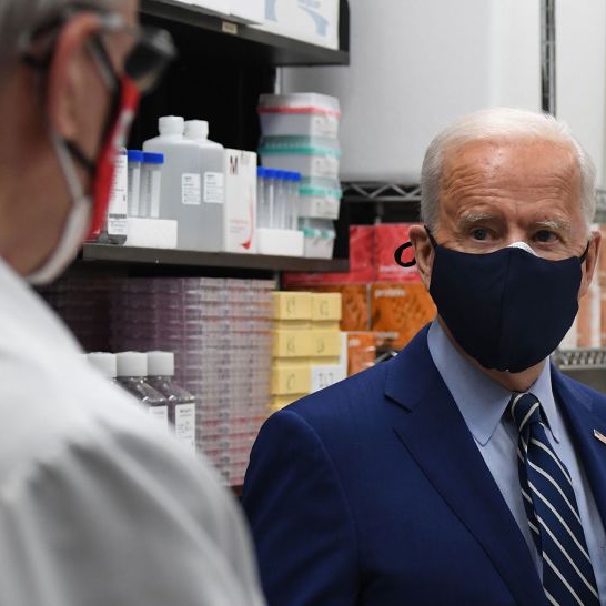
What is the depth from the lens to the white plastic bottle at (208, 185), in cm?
300.4
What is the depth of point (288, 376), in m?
3.27
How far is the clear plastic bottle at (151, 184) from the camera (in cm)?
292.6
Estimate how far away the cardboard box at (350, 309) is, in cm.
359.2
